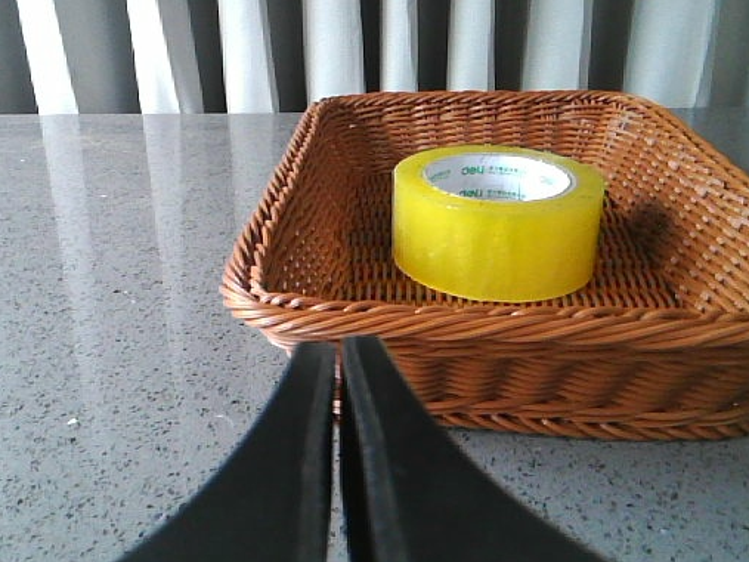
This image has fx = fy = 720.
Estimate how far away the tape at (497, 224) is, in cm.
36.7
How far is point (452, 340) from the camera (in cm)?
24.5
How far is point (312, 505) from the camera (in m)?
0.070
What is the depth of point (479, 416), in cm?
28.5
